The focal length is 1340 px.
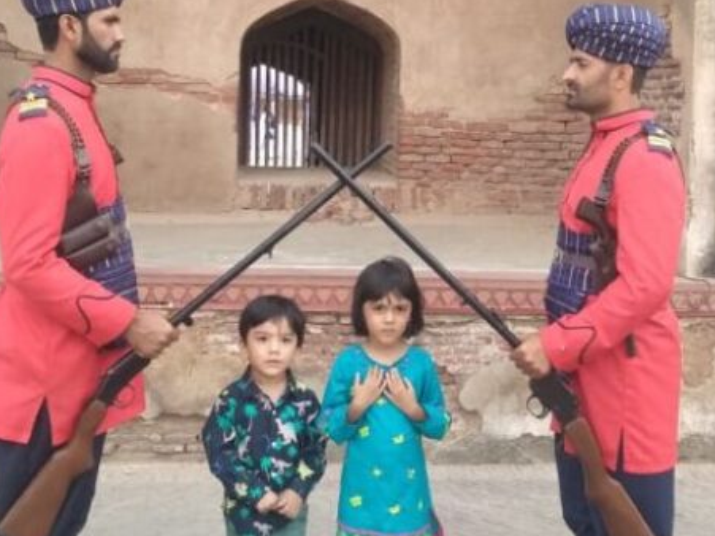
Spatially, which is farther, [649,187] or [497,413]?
[497,413]

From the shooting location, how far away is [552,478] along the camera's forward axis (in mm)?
6443

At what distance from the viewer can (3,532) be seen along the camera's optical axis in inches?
136

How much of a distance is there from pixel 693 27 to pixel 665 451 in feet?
13.8

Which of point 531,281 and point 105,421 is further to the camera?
point 531,281

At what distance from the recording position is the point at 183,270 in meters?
6.85

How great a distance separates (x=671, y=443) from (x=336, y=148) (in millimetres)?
8381

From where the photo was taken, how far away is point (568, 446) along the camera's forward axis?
12.1 feet

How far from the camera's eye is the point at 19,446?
11.4ft

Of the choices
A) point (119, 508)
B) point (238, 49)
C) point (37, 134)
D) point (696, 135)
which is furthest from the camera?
point (238, 49)

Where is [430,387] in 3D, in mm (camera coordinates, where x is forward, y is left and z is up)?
(3756, -206, -338)

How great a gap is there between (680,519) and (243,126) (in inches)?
264

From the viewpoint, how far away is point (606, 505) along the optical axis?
350 cm

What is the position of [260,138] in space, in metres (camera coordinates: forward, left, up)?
(12.46, 0.89, 1.19)

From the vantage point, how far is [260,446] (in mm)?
3785

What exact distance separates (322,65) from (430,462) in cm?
583

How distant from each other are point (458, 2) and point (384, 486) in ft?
24.3

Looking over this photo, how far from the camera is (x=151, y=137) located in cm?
1026

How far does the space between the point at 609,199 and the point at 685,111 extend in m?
4.09

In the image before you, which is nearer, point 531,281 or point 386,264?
point 386,264

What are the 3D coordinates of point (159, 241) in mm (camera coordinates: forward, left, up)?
(8721, 1281, 168)

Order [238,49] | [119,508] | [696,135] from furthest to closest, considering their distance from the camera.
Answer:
[238,49] → [696,135] → [119,508]

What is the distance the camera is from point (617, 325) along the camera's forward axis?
3.42m
